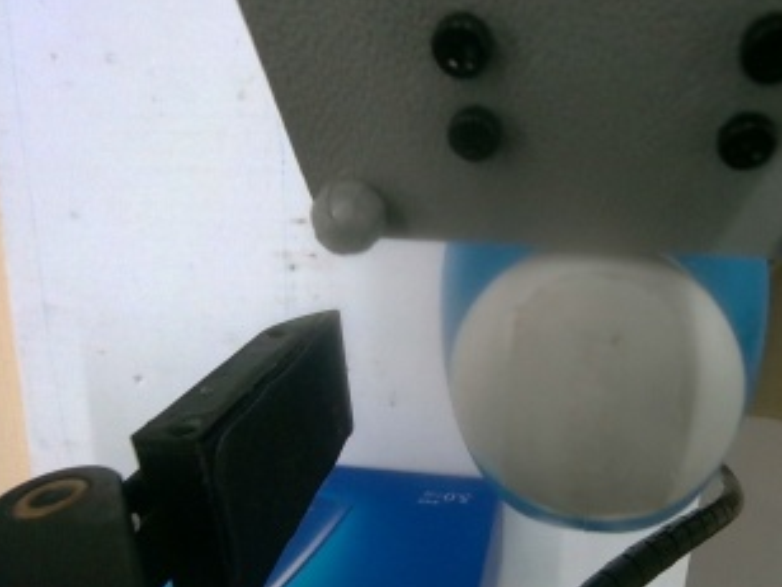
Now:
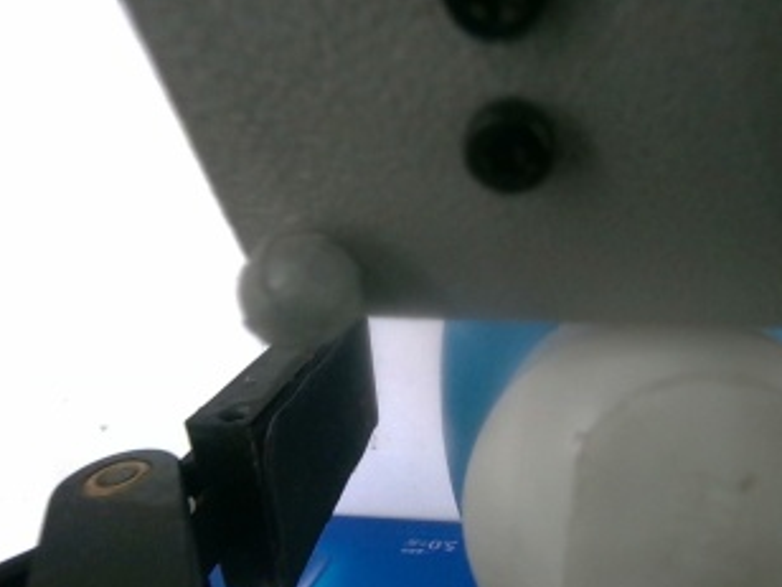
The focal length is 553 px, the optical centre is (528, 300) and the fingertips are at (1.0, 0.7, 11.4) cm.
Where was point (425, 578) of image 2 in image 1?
[440, 526]
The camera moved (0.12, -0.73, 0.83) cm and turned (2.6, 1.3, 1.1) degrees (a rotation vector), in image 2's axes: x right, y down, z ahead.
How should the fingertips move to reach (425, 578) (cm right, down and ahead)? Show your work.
Same point in image 1: (440, 526)
Lens distortion: small
Without the rotation = (440, 526) rotated by (-2.6, -1.3, -1.1) degrees = (430, 559)
Shift in y = 559 − 578 = -19 px
Pixels from centre = 559 − 300 = 259 px
Depth = (focal length × move down − pixels from centre × move ahead) ÷ shift = (553 × (-0.73) − 259 × 0.83) ÷ (-19) = (-403.69 − 214.97) ÷ (-19) = -618.66 ÷ (-19) = 32.6 cm
Right of the camera = (x − centre x) × depth ÷ focal length = (425 − 528) × 32.6 ÷ 553 = -6.1 cm
Down from the camera = (y − centre y) × depth ÷ focal length = (578 − 300) × 32.6 ÷ 553 = 16.4 cm
From the fingertips = (right, down, depth) − fingertips = (-6.1, 16.4, 32.6) − (1.0, 0.7, 11.4) = (-7.1, 15.7, 21.2) cm
Would closing now pinch that exact spot? no
